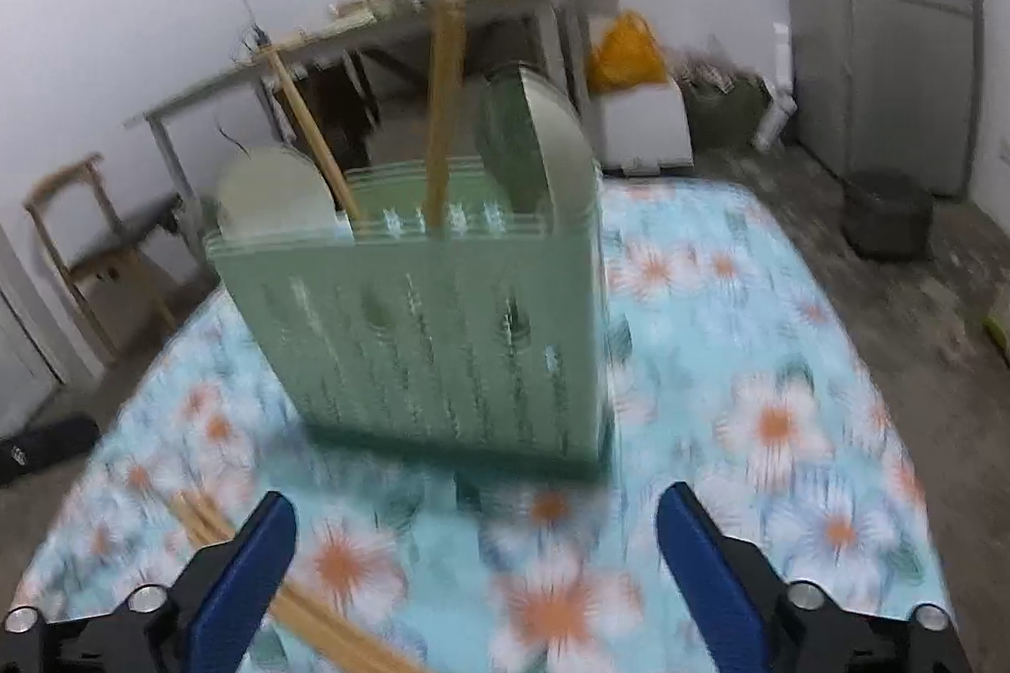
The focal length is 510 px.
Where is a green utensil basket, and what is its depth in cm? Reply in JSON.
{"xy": [462, 343], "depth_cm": 21.0}
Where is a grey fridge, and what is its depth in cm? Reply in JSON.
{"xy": [873, 105], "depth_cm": 113.8}
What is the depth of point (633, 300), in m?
0.324
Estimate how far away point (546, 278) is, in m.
0.174
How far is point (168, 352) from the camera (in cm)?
44.8
